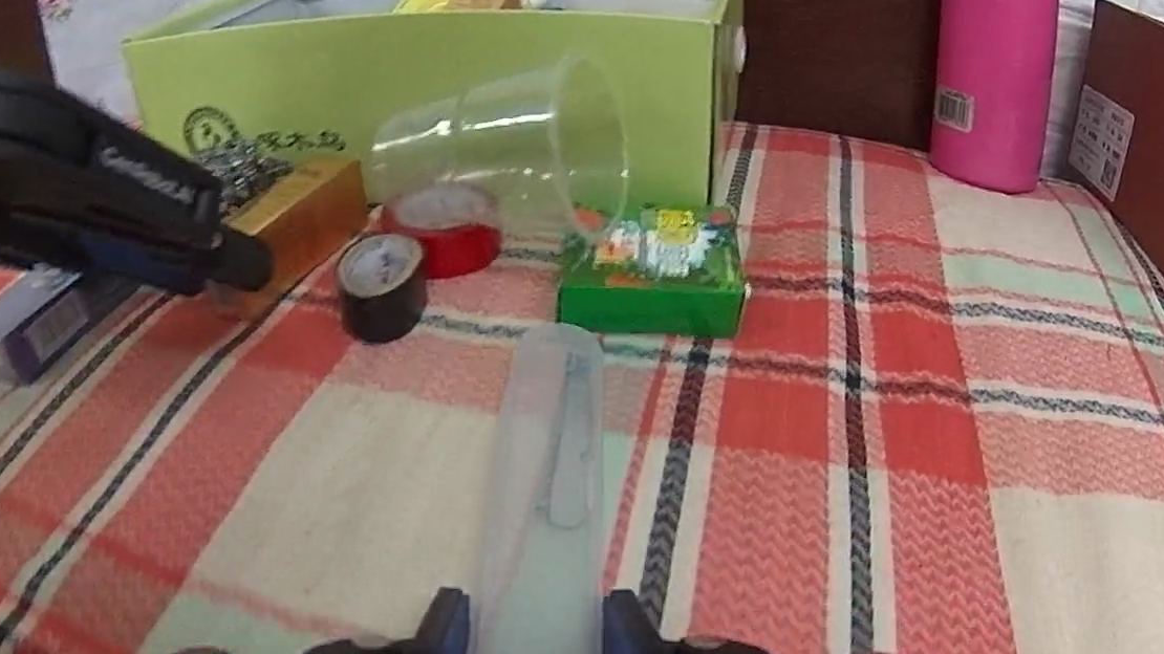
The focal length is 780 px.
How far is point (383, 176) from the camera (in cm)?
27.0
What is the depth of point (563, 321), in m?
0.257
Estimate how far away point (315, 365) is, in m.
0.245
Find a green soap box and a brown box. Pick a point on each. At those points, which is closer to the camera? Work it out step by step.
Green soap box: at (608, 286), depth ~ 24.7 cm
Brown box: at (317, 205), depth ~ 28.6 cm
Comparison: 24.7 < 28.6
Closer: green soap box
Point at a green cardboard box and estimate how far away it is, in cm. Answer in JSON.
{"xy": [294, 64], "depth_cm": 29.2}
